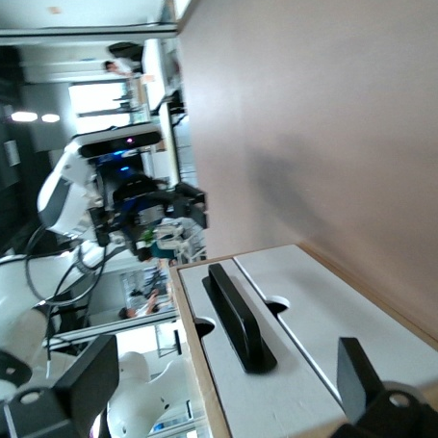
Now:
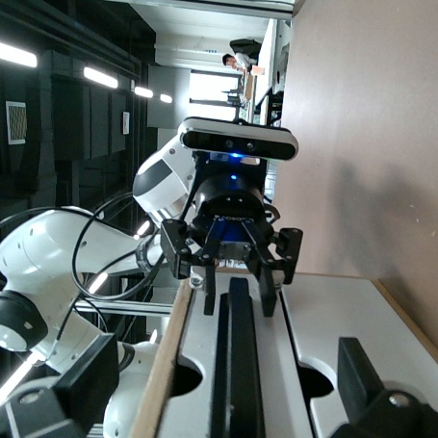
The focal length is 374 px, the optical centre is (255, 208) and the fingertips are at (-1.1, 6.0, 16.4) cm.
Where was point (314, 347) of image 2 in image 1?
[272, 289]
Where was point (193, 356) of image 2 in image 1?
[203, 316]
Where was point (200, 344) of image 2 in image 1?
[204, 308]
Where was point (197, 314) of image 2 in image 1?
[193, 295]
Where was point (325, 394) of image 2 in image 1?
[284, 309]
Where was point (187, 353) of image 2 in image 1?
[198, 315]
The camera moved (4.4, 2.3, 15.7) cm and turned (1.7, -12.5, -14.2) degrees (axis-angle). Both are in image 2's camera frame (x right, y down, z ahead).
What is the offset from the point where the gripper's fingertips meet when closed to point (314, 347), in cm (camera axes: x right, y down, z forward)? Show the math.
In image 1: (272, 289)
Lens distortion: small, but the point shifts too little to triangulate reliably
Estimated depth ≈ 26.1 cm
Right of the camera = (x - centre x) * depth / focal length = (314 - 255) * 26.1 / 374 = 4.1 cm
Down from the camera = (y - centre y) * depth / focal length = (347 - 208) * 26.1 / 374 = 9.7 cm
Offset = (right, down, depth) - fingertips = (4.1, 9.7, 26.1) - (-1.1, 6.0, 16.4) = (5.2, 3.7, 9.7) cm
Between the fingers? no
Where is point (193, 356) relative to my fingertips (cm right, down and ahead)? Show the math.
In image 1: (203, 316)
Lens distortion: small
With the camera's turn undone = (203, 316) rotated by (-1.7, 12.5, 14.2) degrees = (258, 320)
Shift in x = 258 - 193 = 65 px
Pixels from centre = 258 - 255 = 3 px
Depth = (focal length * move right - pixels from centre * move ahead) / shift = (374 * 4.4 - 3 * 15.7) / 65 = (1645.6 - 47.1) / 65 = 1598.5 / 65 = 24.6 cm
Right of the camera = (x - centre x) * depth / focal length = (193 - 255) * 24.6 / 374 = -4.1 cm
Down from the camera = (y - centre y) * depth / focal length = (356 - 208) * 24.6 / 374 = 9.7 cm
Offset = (right, down, depth) - fingertips = (-4.1, 9.7, 24.6) - (-1.1, 6.0, 16.4) = (-3.0, 3.7, 8.2) cm
Between the fingers? no
